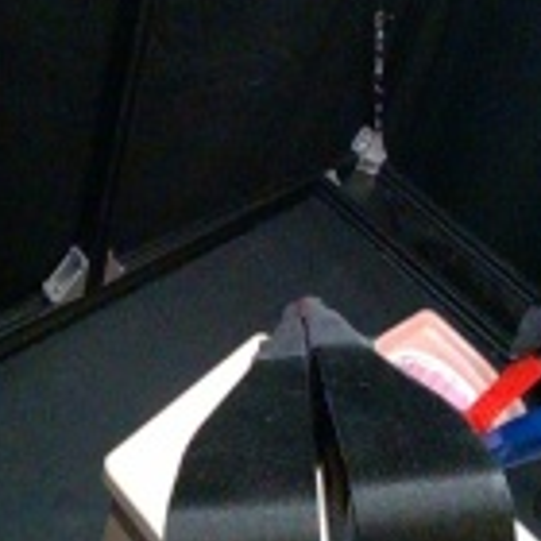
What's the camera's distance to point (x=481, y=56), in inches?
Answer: It's roughly 33.6 in from the lens.
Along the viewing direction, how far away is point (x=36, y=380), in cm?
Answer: Looks like 43.2 cm.
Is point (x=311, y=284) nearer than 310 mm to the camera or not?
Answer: No
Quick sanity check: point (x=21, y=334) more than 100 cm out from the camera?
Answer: No
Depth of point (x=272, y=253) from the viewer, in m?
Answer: About 0.651 m from the camera.
